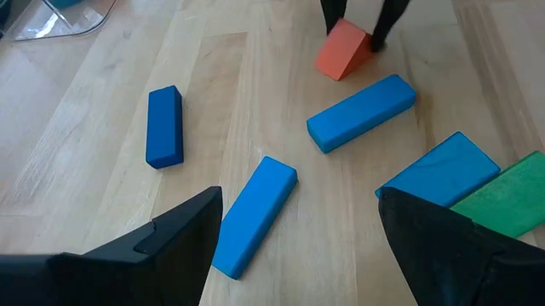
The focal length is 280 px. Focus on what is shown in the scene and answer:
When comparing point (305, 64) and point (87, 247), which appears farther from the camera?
point (305, 64)

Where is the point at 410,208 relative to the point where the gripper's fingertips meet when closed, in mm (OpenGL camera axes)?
(32, 2, 24)

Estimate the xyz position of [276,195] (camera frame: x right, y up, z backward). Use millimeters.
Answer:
(1, -25, -172)

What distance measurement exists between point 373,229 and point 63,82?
338 millimetres

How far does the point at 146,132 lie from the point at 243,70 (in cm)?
10.1

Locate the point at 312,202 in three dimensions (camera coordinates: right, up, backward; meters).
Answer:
(0.025, -0.031, -0.180)

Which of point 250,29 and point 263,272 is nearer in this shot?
point 263,272

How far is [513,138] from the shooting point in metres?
0.176

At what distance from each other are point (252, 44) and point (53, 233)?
0.751 feet

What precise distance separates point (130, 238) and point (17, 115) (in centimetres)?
32.1

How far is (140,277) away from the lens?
0.055 metres

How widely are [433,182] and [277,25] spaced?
206mm

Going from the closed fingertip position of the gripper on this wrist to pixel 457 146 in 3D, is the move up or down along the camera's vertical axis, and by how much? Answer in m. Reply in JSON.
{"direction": "up", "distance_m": 0.024}

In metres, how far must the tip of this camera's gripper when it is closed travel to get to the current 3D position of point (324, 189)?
0.077

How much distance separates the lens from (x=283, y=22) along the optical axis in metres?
0.274

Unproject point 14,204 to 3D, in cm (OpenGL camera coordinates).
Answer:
(-21.4, -4.0, -22.5)

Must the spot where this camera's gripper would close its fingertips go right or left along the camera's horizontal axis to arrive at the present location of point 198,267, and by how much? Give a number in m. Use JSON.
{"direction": "left", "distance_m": 0.033}

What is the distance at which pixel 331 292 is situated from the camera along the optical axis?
153mm

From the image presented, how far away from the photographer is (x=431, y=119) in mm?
193

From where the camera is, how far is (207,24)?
29.6 centimetres

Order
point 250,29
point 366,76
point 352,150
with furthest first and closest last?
point 250,29, point 366,76, point 352,150

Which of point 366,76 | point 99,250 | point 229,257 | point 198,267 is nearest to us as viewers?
point 99,250

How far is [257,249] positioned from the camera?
172mm

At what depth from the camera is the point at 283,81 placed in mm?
236

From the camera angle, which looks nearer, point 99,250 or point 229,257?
point 99,250

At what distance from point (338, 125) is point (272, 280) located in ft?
0.354

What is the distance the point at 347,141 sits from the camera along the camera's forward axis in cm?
19.3
